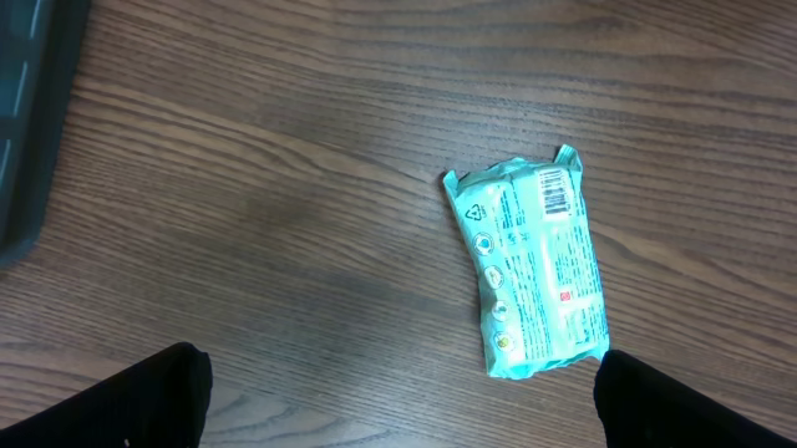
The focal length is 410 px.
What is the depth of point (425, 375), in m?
0.26
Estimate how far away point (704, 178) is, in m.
0.25
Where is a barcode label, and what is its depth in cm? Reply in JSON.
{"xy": [554, 179], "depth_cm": 22.4}
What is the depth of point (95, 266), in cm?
24.1
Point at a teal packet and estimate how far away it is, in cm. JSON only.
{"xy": [518, 205], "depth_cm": 22.3}
